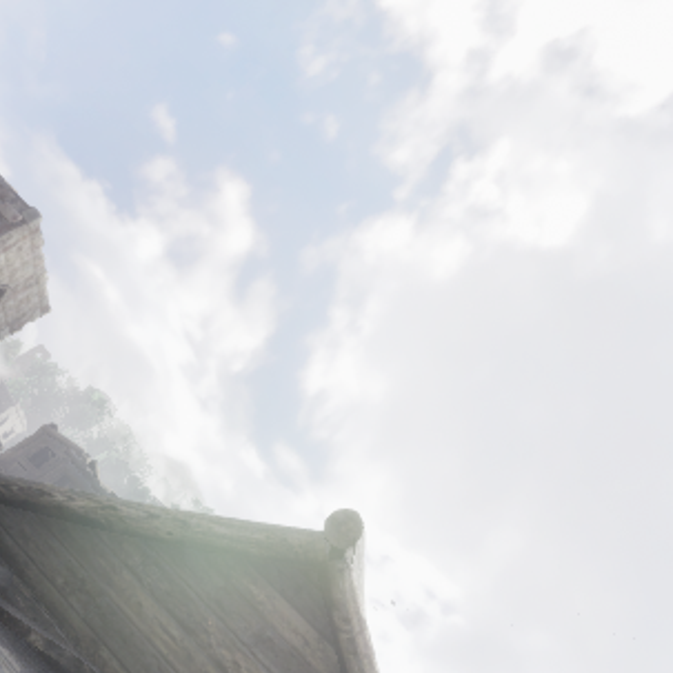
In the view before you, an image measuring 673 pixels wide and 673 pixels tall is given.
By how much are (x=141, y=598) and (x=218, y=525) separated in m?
1.04

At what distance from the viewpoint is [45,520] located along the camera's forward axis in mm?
8371

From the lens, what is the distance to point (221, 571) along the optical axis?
319 inches

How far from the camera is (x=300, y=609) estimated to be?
26.0 ft

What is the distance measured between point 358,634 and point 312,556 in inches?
36.6

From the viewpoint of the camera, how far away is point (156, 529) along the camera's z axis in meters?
8.20

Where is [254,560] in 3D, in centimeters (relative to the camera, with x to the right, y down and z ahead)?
(-85, 242, 816)

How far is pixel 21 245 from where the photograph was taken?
22753mm

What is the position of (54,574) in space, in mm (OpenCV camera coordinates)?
(-2933, 2468, 8091)

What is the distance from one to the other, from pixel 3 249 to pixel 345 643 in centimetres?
1869

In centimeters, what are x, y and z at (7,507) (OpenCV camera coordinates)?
(-358, 184, 844)

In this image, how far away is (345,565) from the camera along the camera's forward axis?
798cm

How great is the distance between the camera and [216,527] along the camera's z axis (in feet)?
26.8

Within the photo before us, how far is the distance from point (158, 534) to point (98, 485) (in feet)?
93.2

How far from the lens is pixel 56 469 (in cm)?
3489

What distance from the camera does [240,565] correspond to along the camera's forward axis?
321 inches

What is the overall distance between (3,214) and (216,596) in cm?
1754
